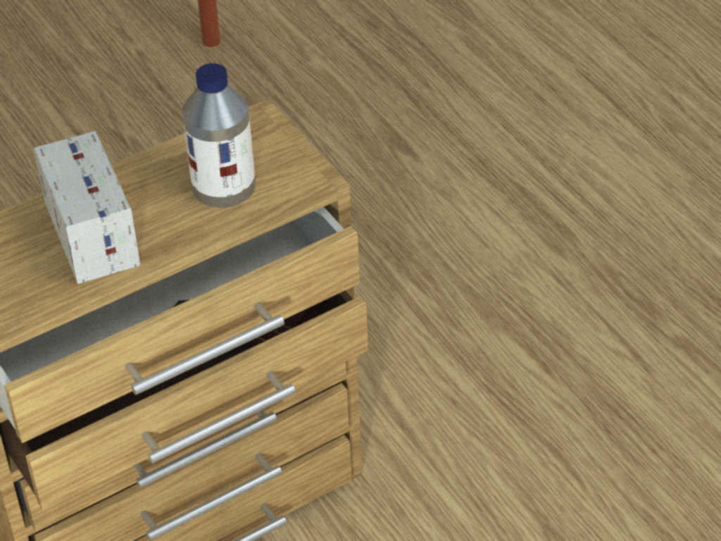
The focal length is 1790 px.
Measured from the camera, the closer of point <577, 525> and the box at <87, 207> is the box at <87, 207>.
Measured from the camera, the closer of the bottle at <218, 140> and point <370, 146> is the bottle at <218, 140>.
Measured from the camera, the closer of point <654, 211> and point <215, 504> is point <215, 504>.
